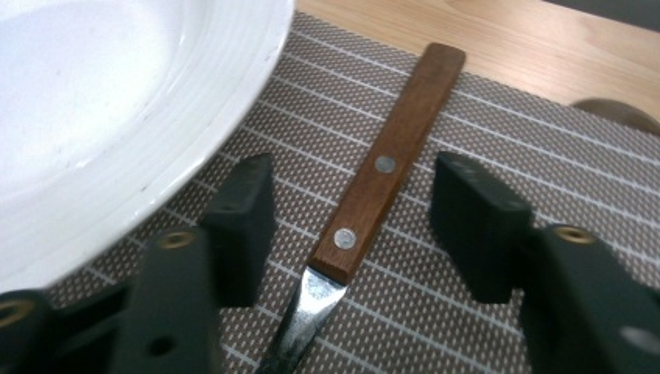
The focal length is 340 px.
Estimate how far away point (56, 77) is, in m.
0.126
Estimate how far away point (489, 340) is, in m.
0.093
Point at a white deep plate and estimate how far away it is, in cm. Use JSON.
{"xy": [134, 78], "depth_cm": 12.5}
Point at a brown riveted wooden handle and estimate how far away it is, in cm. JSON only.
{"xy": [372, 190], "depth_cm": 10.3}
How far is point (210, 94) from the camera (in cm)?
8.8
